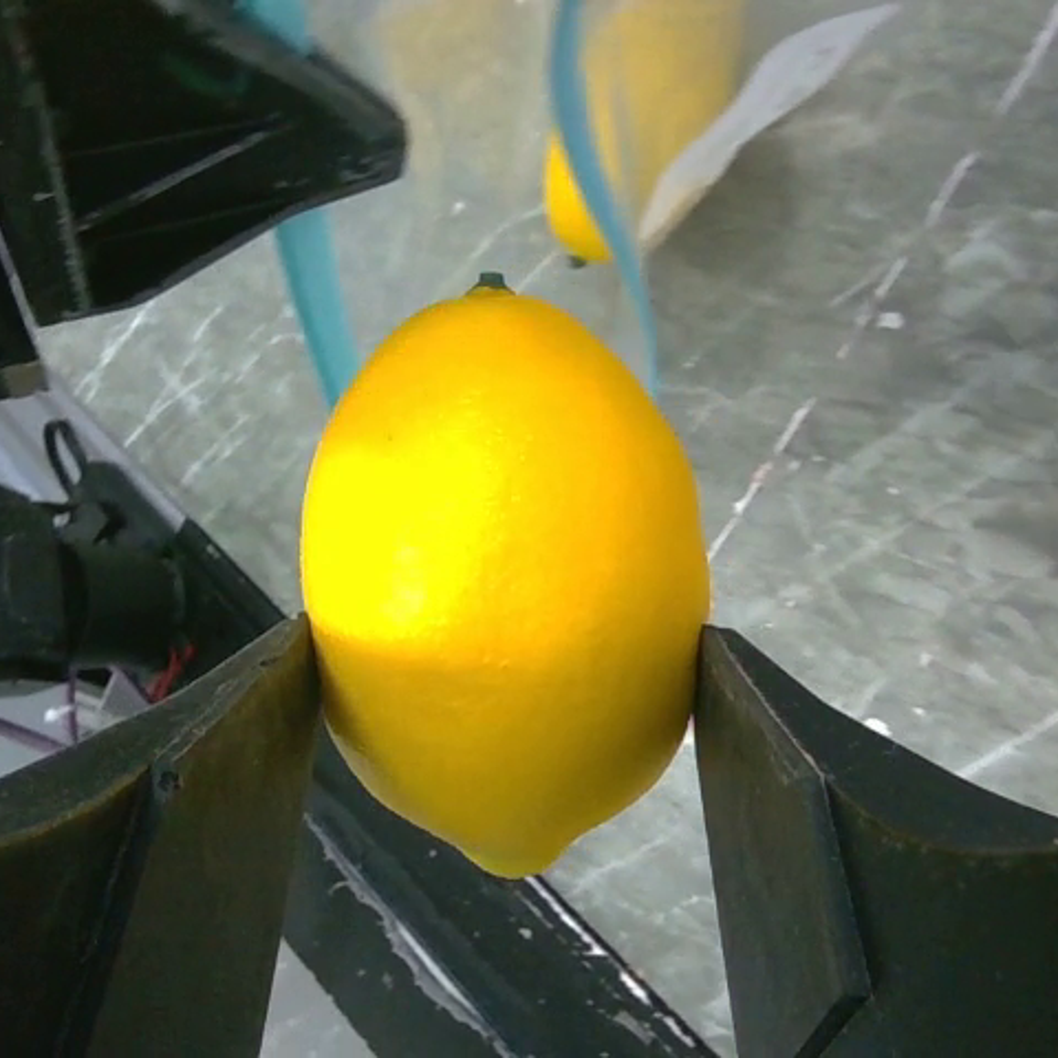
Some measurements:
### Width of the lemon at pixel (503, 567) please. I need it in centimetres. Digits only.
6.3

### please estimate depth for the lemon at pixel (503, 567)
I need it in centimetres. Digits only.
12.1

